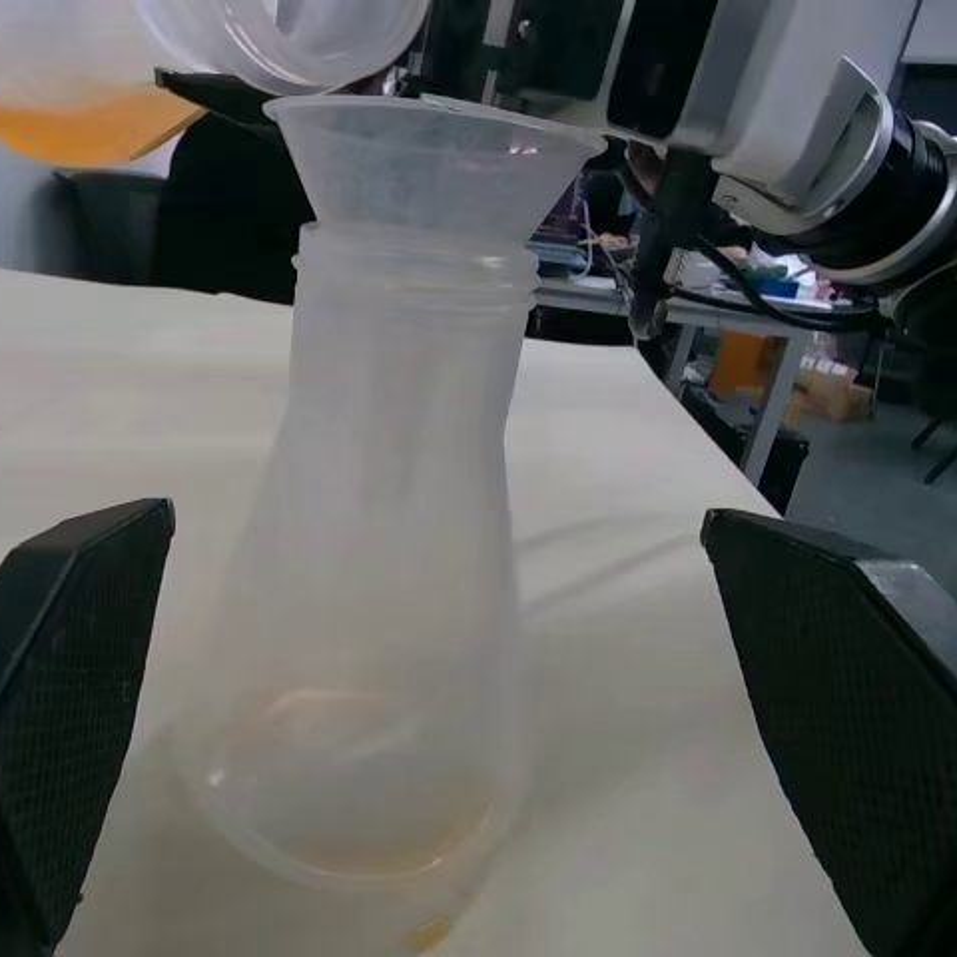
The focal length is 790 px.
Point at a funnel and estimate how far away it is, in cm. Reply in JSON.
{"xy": [467, 170], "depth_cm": 12.1}
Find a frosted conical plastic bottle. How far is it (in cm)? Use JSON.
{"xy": [427, 220], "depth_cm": 12.5}
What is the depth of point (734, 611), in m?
0.10
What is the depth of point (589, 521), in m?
0.37
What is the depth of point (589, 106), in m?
0.18
